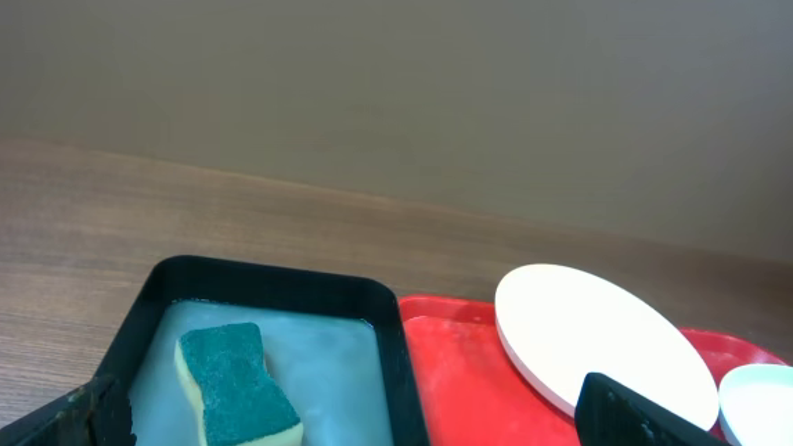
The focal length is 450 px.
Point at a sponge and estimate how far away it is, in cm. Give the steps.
Position in the image: (235, 396)
Endpoints: (193, 408), (279, 387)
Apparent size = √((279 − 193)² + (408 − 387)²) = 89 px
Real size ≈ 5.1 cm
Distance from the camera = focal length × real size / apparent size = 450 × 5.1 / 89 = 25.8 cm
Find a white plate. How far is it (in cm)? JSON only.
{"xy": [597, 341], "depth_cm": 41.8}
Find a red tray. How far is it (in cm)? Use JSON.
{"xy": [478, 391], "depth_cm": 34.3}
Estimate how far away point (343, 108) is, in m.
0.562
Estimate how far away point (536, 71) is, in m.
0.546
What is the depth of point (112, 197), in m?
0.484
